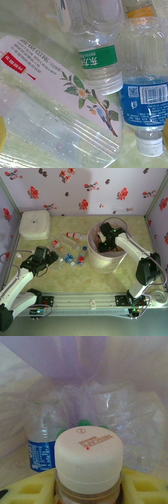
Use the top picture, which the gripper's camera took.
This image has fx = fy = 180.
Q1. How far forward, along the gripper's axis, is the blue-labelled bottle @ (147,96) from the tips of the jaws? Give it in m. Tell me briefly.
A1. It's 0.078 metres.

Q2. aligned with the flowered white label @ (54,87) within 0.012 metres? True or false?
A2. False.

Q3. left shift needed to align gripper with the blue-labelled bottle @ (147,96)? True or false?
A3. False.

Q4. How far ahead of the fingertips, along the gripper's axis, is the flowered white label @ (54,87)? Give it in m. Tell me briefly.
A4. About 0.042 metres along the axis.

